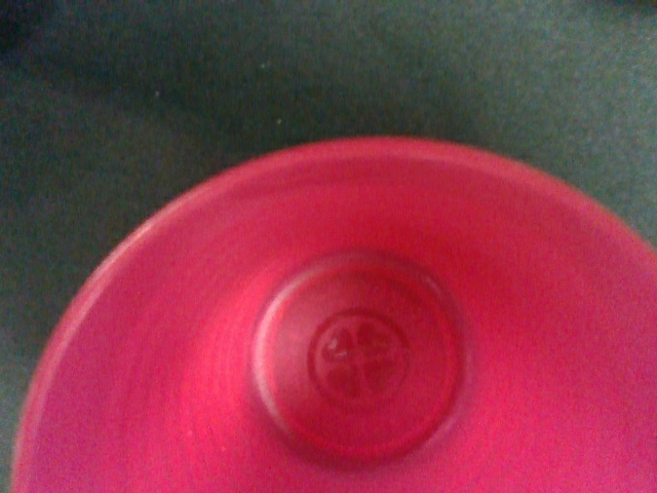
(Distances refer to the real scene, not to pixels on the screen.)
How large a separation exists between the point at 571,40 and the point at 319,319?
3.44 inches

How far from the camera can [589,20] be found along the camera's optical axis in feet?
0.48

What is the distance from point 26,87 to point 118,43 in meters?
0.02

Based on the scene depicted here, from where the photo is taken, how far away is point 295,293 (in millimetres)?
147

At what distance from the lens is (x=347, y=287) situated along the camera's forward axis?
0.15 meters

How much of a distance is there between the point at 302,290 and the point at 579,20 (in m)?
0.09

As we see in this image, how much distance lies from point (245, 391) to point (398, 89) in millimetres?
78

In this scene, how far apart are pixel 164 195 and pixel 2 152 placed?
39 millimetres

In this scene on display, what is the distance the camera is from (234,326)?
0.13 metres

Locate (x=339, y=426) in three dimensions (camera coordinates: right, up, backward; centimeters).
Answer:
(0.2, -4.3, -14.9)

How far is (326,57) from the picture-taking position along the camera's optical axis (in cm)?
14.7

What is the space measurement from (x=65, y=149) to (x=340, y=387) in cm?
8.6

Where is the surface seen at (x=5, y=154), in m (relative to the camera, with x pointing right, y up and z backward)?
(-0.077, 0.022, -0.149)

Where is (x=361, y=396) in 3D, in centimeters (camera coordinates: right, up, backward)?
(0.8, -3.6, -14.9)

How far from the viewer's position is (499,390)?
133 mm

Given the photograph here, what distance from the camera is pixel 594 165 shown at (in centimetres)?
14.7

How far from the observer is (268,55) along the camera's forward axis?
0.483 feet

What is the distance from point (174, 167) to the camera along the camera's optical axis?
148mm
